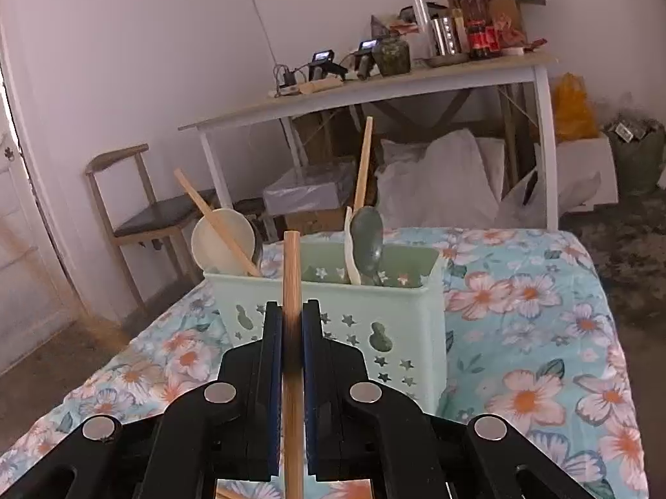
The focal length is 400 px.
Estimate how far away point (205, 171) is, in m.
2.053
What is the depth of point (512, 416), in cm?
23.5
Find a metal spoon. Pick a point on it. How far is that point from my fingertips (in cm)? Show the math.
Where the fingertips would meet: at (302, 327), depth ≈ 12.9 cm
Metal spoon: at (368, 229), depth ≈ 26.4 cm
Forward = object depth − fingertip depth = 26.4 − 12.9 = 13.5 cm
Right of the fingertips ≈ 4.6 cm
Down from the fingertips ≈ -2.9 cm
Total distance = √(forward² + right² + down²) = √(13.5² + 4.6² + (-2.9)²) = 14.6 cm
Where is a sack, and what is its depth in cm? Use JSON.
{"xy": [572, 113], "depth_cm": 139.4}
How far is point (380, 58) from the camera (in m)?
1.229
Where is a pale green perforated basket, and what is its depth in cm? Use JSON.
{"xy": [396, 323], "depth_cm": 22.7}
